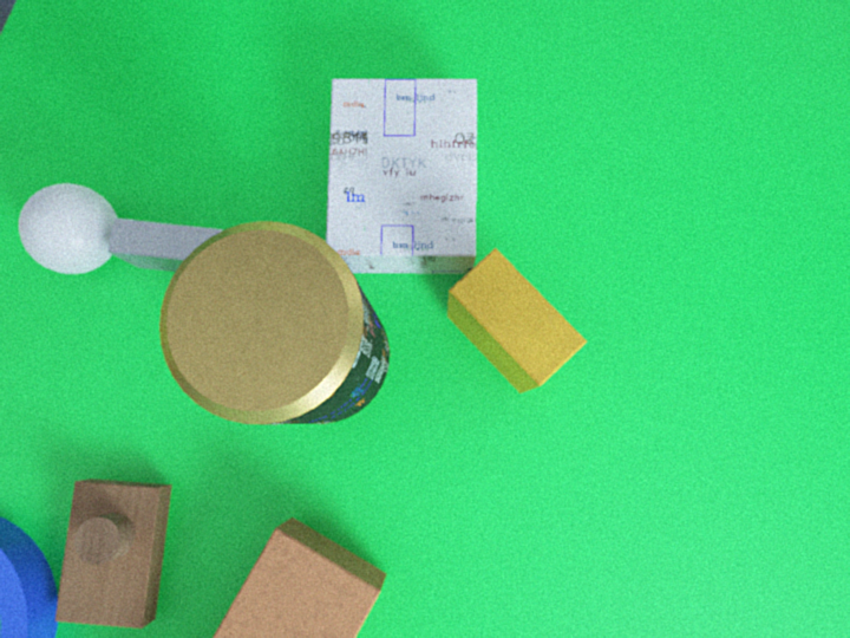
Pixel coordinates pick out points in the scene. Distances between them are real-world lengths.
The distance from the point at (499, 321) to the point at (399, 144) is 10.2 cm.
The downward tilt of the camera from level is 81°.
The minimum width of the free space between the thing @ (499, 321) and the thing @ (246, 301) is 3.1 cm.
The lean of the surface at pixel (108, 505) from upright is 90°.
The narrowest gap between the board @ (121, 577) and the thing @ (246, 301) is 6.2 cm.
